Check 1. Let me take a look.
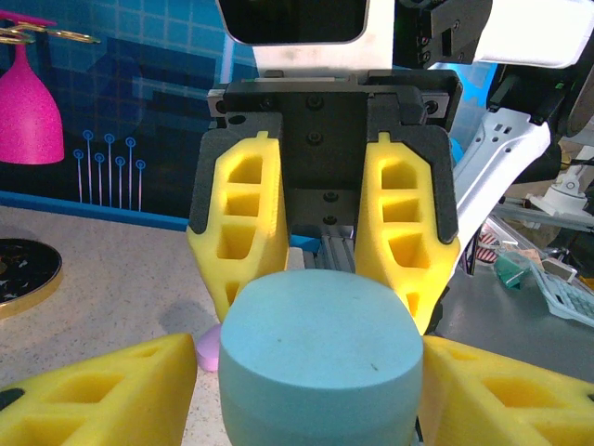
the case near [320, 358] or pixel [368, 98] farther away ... Pixel [368, 98].
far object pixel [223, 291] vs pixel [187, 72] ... Pixel [187, 72].
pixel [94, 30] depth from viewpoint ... 568 mm.
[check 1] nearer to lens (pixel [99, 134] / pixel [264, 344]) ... Pixel [264, 344].
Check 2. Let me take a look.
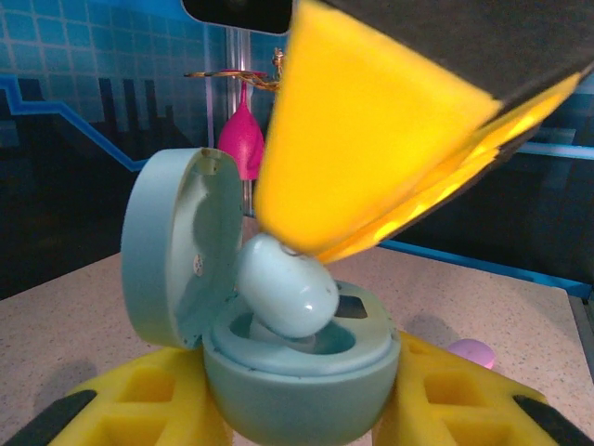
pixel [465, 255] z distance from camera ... 694 mm.
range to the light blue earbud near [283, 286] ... 60 mm.
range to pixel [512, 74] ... 44 mm.
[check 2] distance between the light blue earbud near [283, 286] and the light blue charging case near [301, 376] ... 16 mm.
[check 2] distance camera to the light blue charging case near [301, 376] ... 61 mm.
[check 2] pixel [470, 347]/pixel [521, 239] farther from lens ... Pixel [521, 239].
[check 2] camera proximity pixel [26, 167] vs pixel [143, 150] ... Pixel [26, 167].
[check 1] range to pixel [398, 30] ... 204 mm.
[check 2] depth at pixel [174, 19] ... 667 mm.
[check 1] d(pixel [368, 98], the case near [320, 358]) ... 95 mm.
